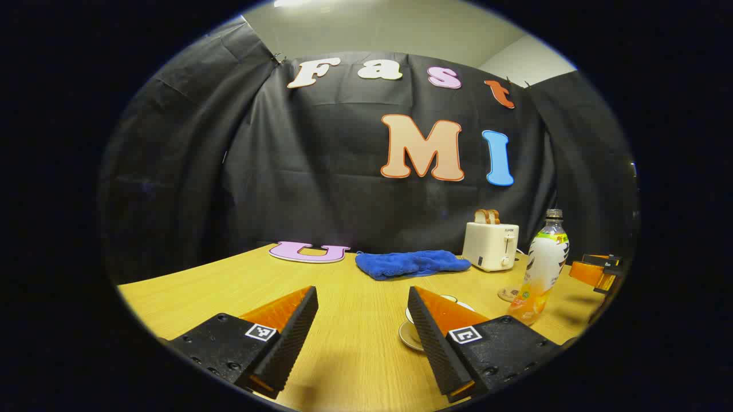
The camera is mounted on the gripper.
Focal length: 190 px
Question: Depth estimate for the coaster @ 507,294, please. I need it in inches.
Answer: around 9.5 in

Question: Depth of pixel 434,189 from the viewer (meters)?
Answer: around 0.686 m

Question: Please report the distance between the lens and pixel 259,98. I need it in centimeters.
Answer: around 61.6 cm

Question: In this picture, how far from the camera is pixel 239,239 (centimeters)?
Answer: around 64.2 cm

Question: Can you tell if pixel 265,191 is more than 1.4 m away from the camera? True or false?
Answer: false

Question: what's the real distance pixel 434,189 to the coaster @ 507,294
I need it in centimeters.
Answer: around 52.6 cm

